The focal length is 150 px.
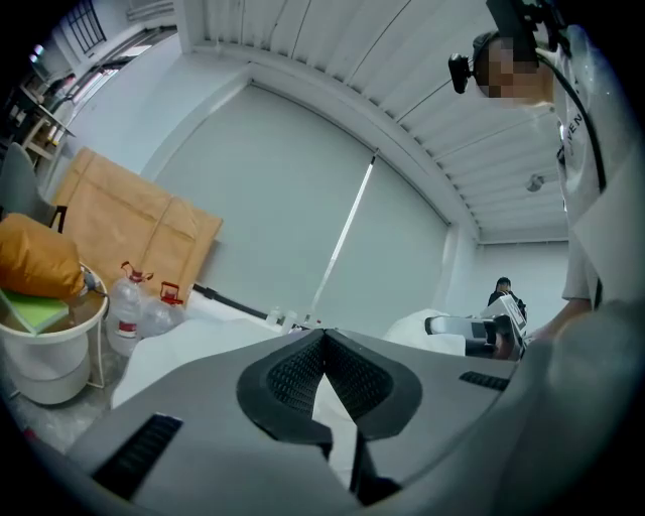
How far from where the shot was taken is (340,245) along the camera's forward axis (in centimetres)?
157.3

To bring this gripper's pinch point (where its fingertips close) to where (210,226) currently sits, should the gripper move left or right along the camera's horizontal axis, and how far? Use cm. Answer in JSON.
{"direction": "left", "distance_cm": 81.7}

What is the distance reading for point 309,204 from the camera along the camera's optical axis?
148.0cm

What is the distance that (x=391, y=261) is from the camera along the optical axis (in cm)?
181.2

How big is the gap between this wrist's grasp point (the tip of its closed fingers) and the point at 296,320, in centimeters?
142.3

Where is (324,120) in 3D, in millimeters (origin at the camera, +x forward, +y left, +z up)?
(1584, -6, 1716)

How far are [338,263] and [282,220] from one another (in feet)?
2.283

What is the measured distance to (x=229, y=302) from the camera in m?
1.225

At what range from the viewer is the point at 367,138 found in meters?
1.730

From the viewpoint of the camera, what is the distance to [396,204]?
6.223ft

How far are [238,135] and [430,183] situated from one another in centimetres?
262.9

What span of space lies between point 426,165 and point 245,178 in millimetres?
2306

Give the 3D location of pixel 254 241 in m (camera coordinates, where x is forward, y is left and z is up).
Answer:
(1.282, 0.611, 0.116)

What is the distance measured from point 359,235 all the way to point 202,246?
146.6 cm

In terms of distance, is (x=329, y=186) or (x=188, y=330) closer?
(x=188, y=330)

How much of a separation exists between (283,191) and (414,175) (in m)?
1.927

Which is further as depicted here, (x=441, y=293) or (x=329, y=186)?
(x=441, y=293)

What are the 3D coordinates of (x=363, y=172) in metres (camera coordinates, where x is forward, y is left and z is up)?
(1.737, -0.494, 1.016)

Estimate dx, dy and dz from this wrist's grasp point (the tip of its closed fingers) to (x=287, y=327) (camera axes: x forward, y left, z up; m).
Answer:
(1.114, 0.316, -0.573)

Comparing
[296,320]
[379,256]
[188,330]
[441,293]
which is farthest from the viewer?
[441,293]

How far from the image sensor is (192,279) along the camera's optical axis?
2.841 ft

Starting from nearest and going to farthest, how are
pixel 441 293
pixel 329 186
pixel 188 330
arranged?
1. pixel 188 330
2. pixel 329 186
3. pixel 441 293

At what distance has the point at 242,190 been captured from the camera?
1252mm

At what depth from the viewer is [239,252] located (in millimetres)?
1232

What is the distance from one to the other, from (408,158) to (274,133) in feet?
5.787

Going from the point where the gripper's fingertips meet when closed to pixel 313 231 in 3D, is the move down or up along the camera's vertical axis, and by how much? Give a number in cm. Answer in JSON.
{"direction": "up", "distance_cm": 28.1}
